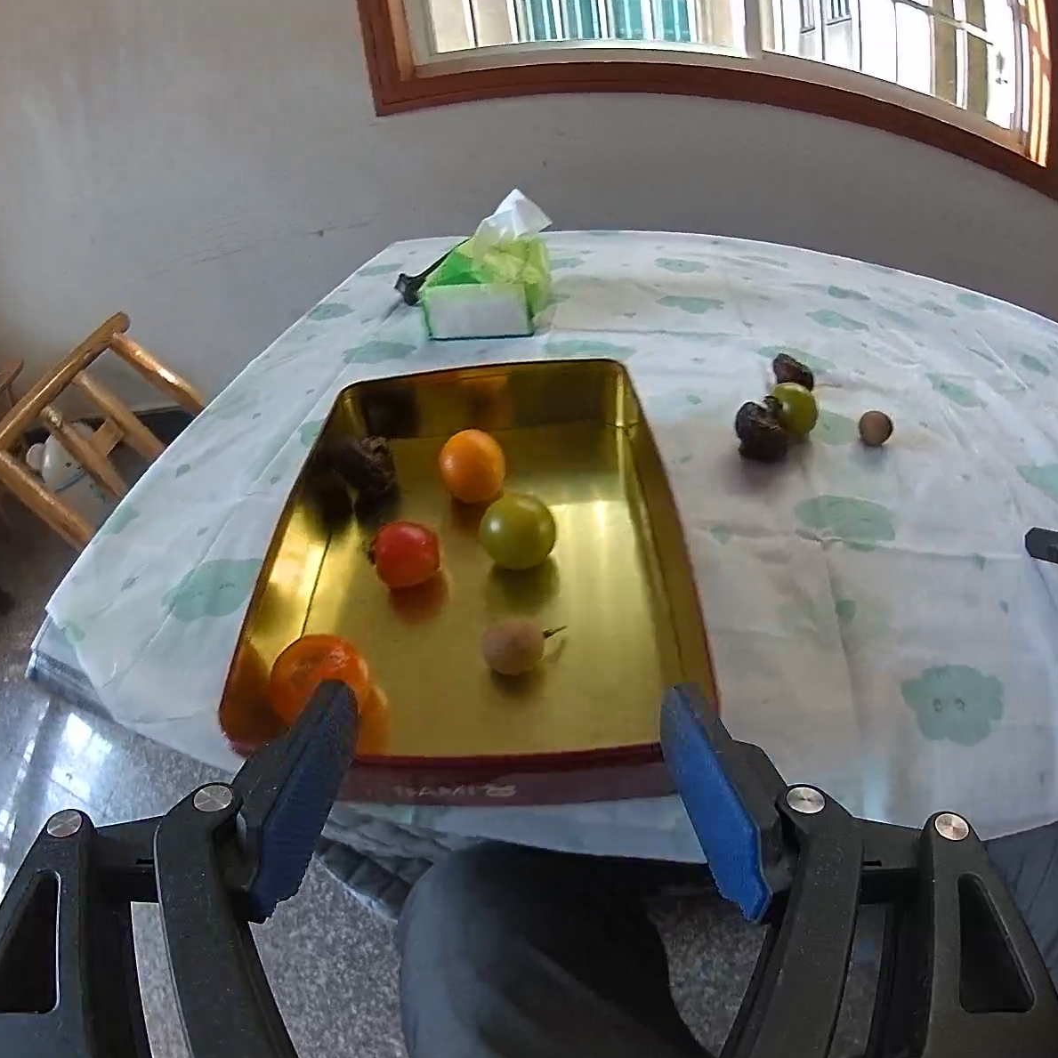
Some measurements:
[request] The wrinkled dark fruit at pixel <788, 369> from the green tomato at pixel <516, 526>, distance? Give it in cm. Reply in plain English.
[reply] roughly 25.0 centimetres
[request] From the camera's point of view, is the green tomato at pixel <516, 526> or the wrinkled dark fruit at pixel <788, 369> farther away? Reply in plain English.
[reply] The wrinkled dark fruit, I'd say.
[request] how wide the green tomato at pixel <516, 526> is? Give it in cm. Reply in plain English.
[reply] Maybe 3.6 centimetres.
